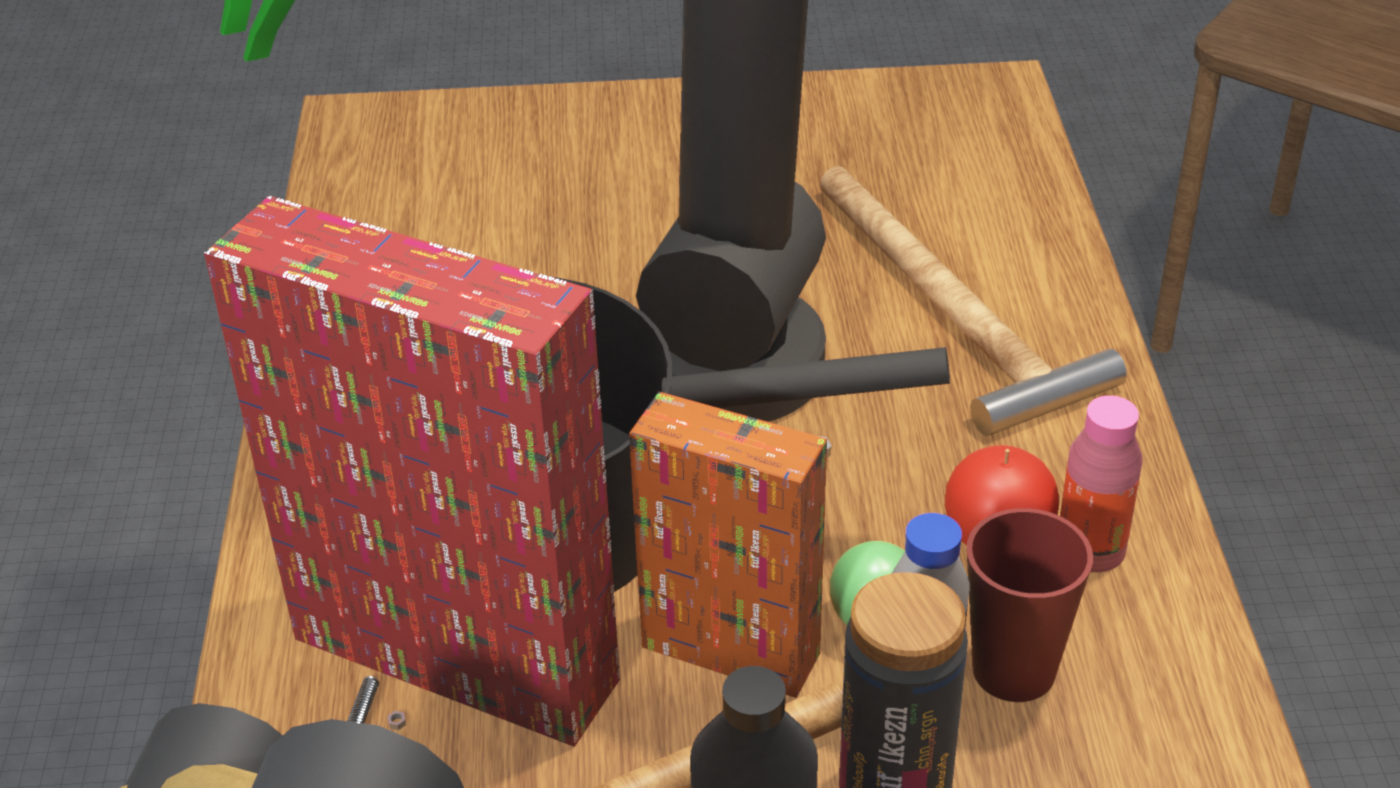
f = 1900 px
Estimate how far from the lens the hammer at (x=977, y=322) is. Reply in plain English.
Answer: The hammer at (x=977, y=322) appears at a camera distance of 1.3m.
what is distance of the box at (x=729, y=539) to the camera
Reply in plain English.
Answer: The z-distance from the camera to the box at (x=729, y=539) is 1.1m.
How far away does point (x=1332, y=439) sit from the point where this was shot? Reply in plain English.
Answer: The distance from the camera to point (x=1332, y=439) is 2.4m.
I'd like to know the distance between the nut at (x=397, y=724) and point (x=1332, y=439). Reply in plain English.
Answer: Measured in 3D, the distance from the nut at (x=397, y=724) to point (x=1332, y=439) is 1.6m.
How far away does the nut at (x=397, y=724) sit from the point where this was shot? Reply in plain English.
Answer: From where the picture was taken, the nut at (x=397, y=724) is about 1.1m away.
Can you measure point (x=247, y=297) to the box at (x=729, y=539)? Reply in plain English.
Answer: In the real scene, point (x=247, y=297) and the box at (x=729, y=539) are separated by 0.3m, point to point.
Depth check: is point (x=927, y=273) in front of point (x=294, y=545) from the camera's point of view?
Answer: No.
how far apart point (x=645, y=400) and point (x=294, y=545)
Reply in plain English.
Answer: Point (x=294, y=545) lies at a distance from point (x=645, y=400) of about 0.3m.
